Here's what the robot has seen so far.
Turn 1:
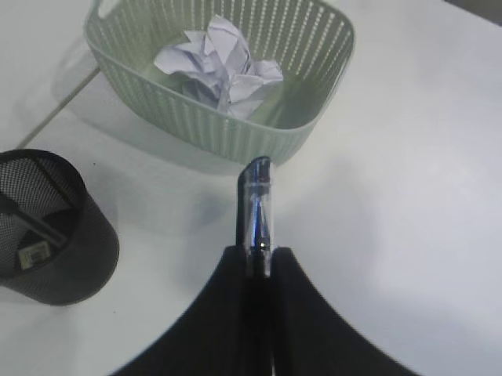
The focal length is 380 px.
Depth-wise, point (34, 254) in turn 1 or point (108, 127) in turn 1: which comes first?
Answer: point (34, 254) in turn 1
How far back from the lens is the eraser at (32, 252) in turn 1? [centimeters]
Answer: approximately 30.4 cm
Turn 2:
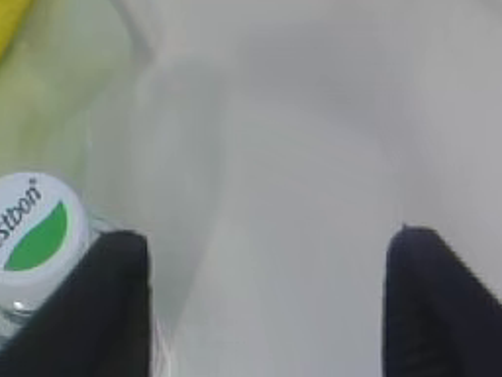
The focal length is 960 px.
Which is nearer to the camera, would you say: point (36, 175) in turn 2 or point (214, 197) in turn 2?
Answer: point (36, 175) in turn 2
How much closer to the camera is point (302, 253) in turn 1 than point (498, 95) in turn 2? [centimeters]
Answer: 12.3 cm
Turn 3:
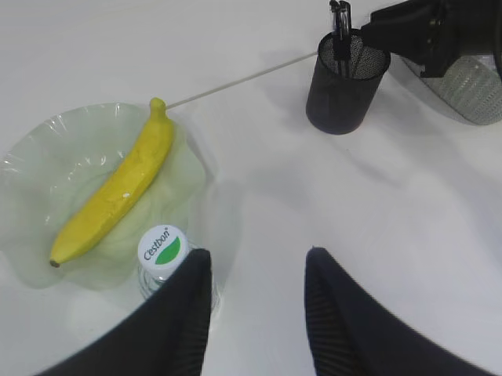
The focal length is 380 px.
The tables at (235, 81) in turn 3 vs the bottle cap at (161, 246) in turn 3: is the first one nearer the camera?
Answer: no
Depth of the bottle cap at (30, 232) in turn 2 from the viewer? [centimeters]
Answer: approximately 25.0 cm
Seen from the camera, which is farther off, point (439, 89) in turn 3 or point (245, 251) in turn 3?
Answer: point (439, 89) in turn 3
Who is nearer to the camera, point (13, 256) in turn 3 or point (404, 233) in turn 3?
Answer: point (13, 256) in turn 3
